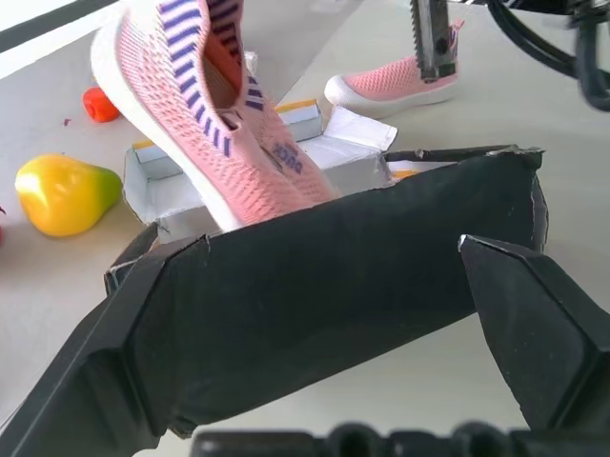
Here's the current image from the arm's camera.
Input: Tell me the distance from the viewpoint to the smooth yellow pear @ (66, 193).
A: 11 inches B: 16 inches
Output: A: 11 inches
Input: Is the spot at (172, 291) further back in the scene than the spot at (32, 432)?
A: Yes B: No
Output: A: Yes
Input: the camera and the spot at (134, 357) less than 1.9 inches apart?
A: Yes B: No
Output: B: No
Input: When you look at this picture and think about how far things are from the camera, which would you say is nearer, the spot at (278, 229) or the spot at (547, 275)?
A: the spot at (278, 229) B: the spot at (547, 275)
Output: B: the spot at (547, 275)
Input: Estimate depth: the spot at (213, 155).
A: 5 inches B: 8 inches C: 3 inches
Output: B: 8 inches
Input: how far is it the smooth yellow pear @ (66, 193) to the spot at (172, 291)
A: 10 inches B: 6 inches C: 29 inches D: 17 inches
Output: A: 10 inches
Input: Estimate the real-world distance between the spot at (32, 432) and the spot at (547, 275).
A: 2 inches B: 4 inches C: 7 inches
Output: B: 4 inches
